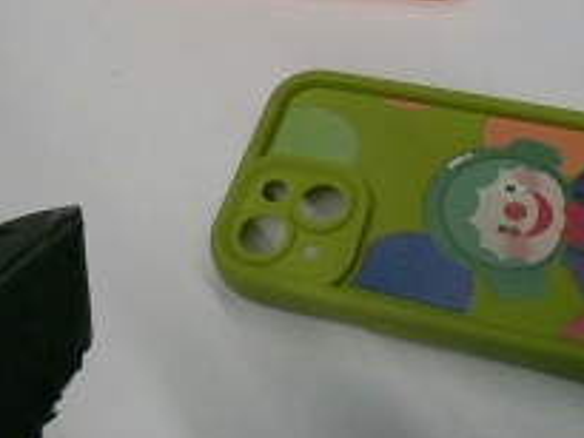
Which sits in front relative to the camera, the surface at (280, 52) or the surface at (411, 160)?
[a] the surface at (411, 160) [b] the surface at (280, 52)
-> [a] the surface at (411, 160)
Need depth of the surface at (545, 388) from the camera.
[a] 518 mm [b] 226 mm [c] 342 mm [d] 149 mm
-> [d] 149 mm
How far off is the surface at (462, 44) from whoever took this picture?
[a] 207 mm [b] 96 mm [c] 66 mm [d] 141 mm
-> [a] 207 mm
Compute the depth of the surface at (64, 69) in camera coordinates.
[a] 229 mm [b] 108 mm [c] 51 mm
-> [a] 229 mm
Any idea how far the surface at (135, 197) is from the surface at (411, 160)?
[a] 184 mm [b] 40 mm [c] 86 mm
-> [c] 86 mm
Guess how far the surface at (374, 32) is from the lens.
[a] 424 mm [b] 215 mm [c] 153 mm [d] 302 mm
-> [b] 215 mm
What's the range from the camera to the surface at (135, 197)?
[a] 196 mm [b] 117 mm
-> [a] 196 mm
